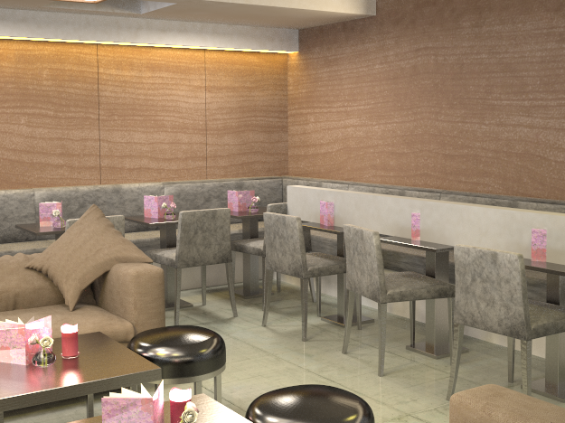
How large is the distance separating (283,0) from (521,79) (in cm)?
182

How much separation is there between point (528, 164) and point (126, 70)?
3.31 metres

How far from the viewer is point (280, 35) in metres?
7.09

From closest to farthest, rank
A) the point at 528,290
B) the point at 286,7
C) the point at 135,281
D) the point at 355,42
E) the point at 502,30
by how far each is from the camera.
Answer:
the point at 135,281 < the point at 528,290 < the point at 502,30 < the point at 286,7 < the point at 355,42

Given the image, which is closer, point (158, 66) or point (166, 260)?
point (166, 260)

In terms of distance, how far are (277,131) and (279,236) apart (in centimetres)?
250

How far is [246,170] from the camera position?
7.23 m

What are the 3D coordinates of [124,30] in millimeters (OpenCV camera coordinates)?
(-1252, -1436, 6300)

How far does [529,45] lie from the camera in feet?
16.5

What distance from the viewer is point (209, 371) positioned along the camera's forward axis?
131 inches

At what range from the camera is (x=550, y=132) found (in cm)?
494

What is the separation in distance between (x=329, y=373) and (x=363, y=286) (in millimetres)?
503

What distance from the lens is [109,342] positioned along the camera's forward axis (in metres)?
3.42

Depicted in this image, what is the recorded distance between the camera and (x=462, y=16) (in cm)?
550

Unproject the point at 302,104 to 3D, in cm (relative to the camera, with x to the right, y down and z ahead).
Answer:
(18, -97, 721)

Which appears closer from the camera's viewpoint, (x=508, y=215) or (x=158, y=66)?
(x=508, y=215)

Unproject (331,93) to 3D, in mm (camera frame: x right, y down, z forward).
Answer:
(420, -1016, 6838)

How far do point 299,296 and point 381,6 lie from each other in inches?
92.6

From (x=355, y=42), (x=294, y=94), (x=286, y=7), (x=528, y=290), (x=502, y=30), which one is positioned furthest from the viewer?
(x=294, y=94)

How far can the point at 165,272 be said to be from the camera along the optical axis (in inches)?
230

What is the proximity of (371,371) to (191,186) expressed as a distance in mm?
2951

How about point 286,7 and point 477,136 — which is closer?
point 477,136

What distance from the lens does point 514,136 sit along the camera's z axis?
5.19m
